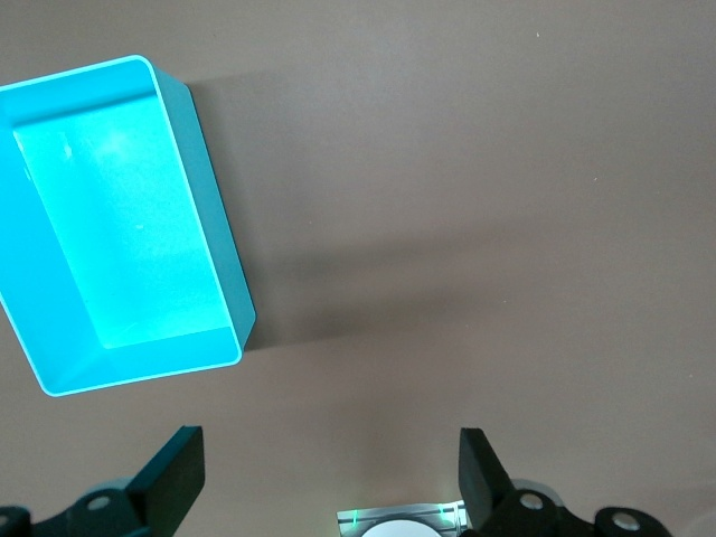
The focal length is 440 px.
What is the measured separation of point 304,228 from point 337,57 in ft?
0.651

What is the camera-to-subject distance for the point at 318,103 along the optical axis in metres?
0.494

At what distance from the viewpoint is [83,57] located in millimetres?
485

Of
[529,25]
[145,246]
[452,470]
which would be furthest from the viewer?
[452,470]

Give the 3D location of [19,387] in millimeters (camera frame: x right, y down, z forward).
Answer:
(-487, 163, 613)

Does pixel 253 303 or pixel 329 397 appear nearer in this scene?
pixel 253 303

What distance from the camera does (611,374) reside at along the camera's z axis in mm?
589

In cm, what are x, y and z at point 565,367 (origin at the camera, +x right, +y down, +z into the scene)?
(27.8, 12.8, 58.7)

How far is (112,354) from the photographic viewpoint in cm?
57.2

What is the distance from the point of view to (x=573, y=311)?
56.3cm

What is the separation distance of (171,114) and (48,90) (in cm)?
12.8

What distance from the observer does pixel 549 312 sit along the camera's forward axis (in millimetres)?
564

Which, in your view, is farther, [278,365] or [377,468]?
[377,468]

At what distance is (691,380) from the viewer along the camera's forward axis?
0.589 meters

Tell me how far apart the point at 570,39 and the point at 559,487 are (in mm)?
607

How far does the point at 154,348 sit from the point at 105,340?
3.48 inches

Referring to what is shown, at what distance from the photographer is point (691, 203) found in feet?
1.703

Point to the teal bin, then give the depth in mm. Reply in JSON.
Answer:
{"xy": [218, 239], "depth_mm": 486}
